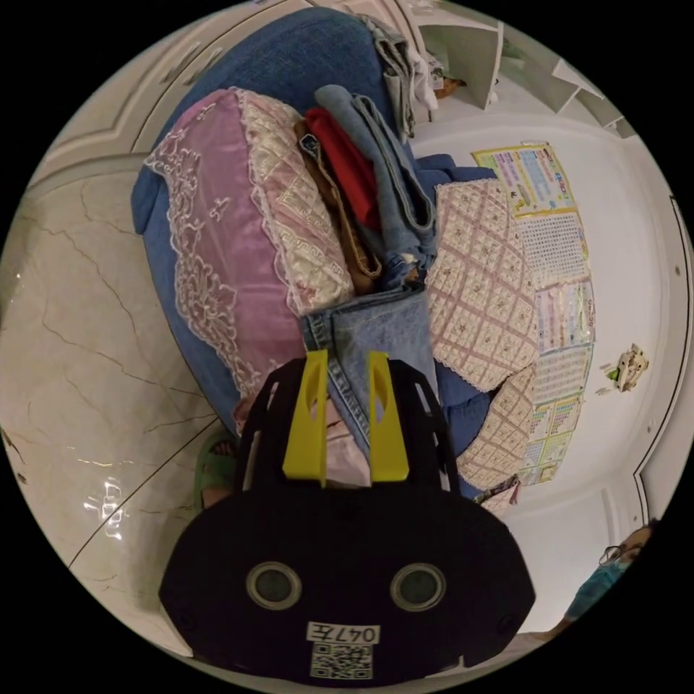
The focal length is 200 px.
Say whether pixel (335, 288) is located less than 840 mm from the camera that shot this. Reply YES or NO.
YES
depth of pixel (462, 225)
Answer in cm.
About 93.8 cm
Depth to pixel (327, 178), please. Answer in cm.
About 30.3 cm
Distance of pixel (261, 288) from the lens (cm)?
About 30.5 cm
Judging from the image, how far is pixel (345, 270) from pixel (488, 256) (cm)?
About 113.1 cm
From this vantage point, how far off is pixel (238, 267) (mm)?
About 292 mm
